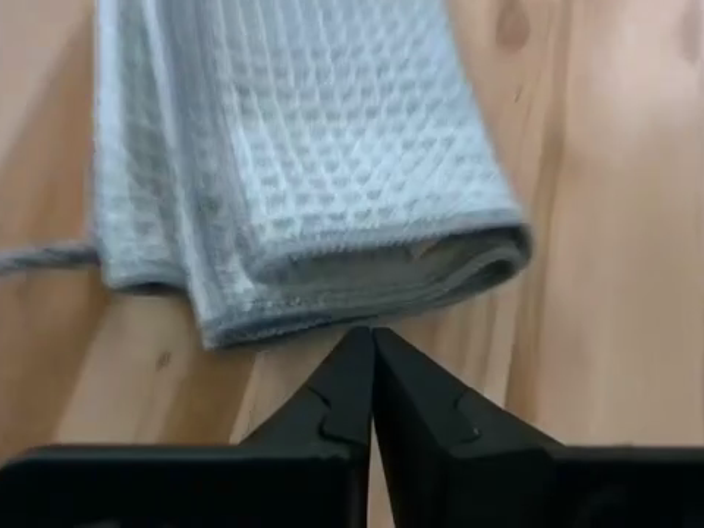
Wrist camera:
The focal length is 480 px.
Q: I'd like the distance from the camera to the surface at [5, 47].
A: I'd estimate 139 mm.
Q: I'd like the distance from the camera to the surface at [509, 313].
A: I'd estimate 177 mm.
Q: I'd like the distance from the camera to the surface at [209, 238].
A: I'd estimate 137 mm.
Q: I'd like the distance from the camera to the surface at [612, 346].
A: I'd estimate 190 mm.
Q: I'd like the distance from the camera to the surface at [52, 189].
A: I'd estimate 134 mm.
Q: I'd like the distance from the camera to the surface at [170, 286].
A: I'd estimate 138 mm.
